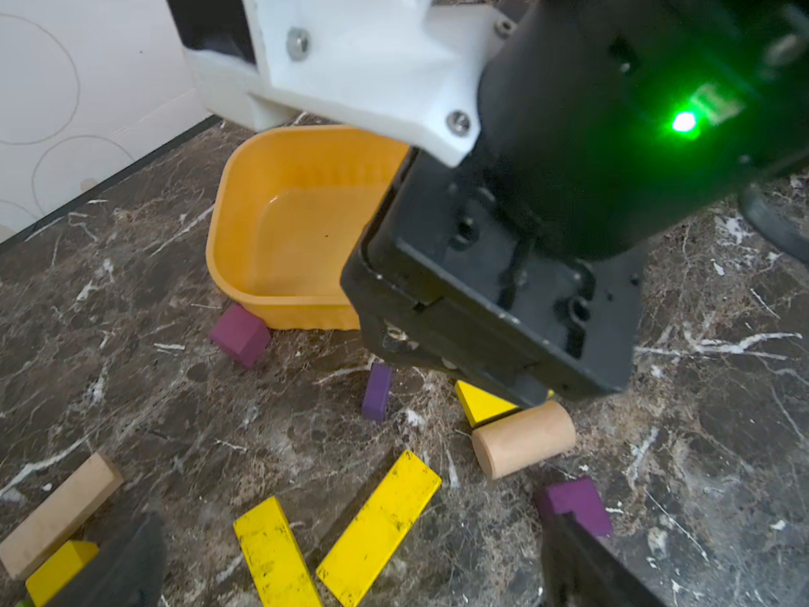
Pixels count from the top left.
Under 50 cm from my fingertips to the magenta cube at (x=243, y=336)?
yes
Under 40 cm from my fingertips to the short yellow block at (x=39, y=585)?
yes
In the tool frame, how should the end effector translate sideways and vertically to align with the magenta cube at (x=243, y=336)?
left 8.1 cm, then down 9.0 cm
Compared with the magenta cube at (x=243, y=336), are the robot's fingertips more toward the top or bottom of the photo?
bottom
